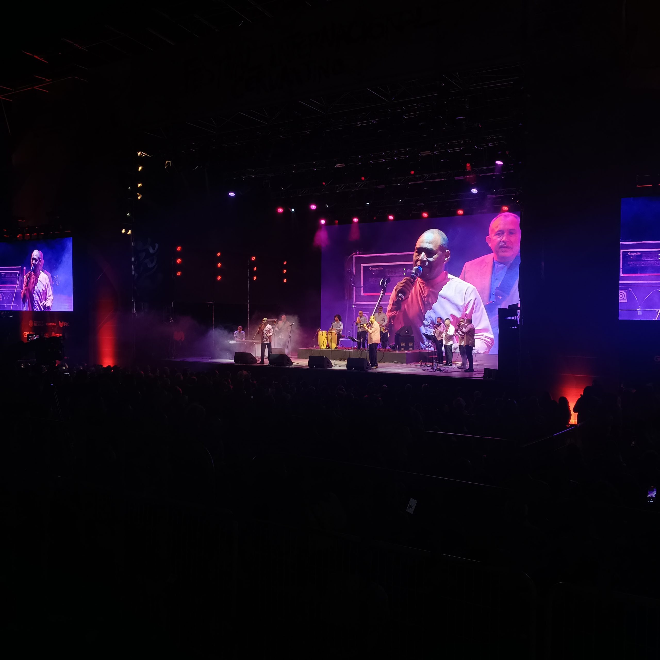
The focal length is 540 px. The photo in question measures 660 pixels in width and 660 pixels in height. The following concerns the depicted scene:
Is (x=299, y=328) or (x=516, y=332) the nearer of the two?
(x=516, y=332)

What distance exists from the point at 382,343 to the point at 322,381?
6.36m

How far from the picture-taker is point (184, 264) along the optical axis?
53.8 feet

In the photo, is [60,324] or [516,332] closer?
[516,332]

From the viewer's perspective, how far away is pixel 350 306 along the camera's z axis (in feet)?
65.5

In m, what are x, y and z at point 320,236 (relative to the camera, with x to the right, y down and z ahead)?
(-0.38, -3.62, 20.66)

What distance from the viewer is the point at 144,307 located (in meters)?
13.8

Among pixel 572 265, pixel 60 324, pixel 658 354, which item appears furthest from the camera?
pixel 60 324

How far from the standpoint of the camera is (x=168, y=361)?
14.7 meters

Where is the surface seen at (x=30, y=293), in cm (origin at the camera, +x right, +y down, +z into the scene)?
(-874, -106, 1562)

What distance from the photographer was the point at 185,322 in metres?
16.6

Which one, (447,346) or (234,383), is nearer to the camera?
(234,383)

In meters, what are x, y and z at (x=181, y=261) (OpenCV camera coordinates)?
(-4.49, -2.08, 16.23)

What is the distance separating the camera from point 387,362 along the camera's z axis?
1670 centimetres

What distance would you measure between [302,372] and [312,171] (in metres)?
6.26

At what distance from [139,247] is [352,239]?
8686mm

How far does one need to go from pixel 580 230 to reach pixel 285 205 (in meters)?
12.1

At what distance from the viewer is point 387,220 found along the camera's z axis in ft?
63.4

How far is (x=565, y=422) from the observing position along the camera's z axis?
6457 mm

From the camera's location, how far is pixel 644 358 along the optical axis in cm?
1098

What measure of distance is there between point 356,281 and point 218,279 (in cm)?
508

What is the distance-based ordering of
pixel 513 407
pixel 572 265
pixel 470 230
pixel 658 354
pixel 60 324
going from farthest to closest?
1. pixel 470 230
2. pixel 60 324
3. pixel 658 354
4. pixel 572 265
5. pixel 513 407

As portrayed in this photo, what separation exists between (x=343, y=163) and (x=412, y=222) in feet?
17.2
